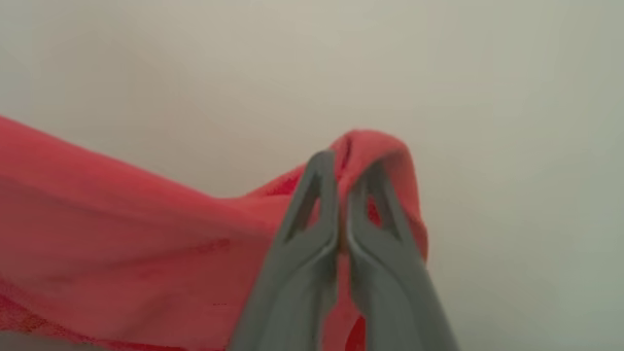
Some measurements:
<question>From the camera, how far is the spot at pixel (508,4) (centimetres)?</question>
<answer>It's 26.7 cm away.</answer>
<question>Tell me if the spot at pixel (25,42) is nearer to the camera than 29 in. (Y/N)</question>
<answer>Y</answer>
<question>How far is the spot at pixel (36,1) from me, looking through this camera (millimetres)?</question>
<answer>I'd say 373 mm.</answer>
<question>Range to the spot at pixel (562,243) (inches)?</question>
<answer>That's 12.7 in.</answer>
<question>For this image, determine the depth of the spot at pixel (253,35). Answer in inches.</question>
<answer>It's roughly 12.9 in from the lens.</answer>
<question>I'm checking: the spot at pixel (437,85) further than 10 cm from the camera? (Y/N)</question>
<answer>Y</answer>
